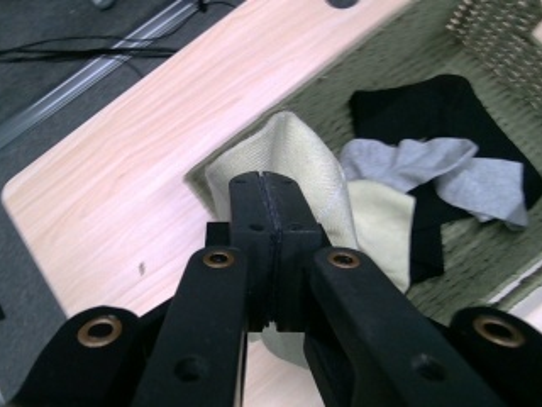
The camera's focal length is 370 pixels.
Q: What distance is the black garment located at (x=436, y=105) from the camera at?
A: 46.2 centimeters
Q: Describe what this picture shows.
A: A black gripper reaches over a light wooden table toward a greenish woven basket holding cream, grey and black fabric items.
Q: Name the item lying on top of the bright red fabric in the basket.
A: The fabric is black, not red; a grey cloth lies on it.
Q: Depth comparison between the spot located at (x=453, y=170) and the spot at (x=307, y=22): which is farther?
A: The spot at (x=307, y=22)
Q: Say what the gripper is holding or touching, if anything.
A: A cream-coloured cloth, apparently
